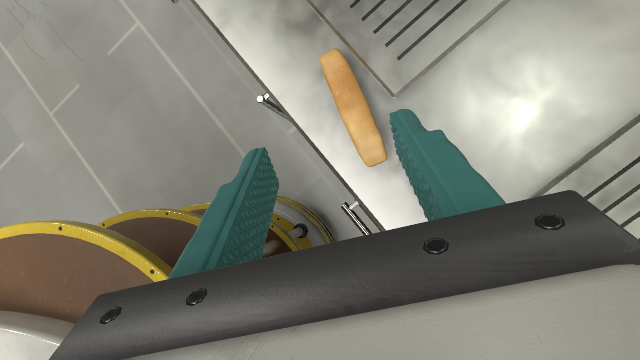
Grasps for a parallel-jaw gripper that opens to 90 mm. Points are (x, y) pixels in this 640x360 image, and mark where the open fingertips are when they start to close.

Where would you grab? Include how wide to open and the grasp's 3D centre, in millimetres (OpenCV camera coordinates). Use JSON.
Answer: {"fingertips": [[331, 118], [376, 97]], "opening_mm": 55, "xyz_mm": [38, -82, 398]}

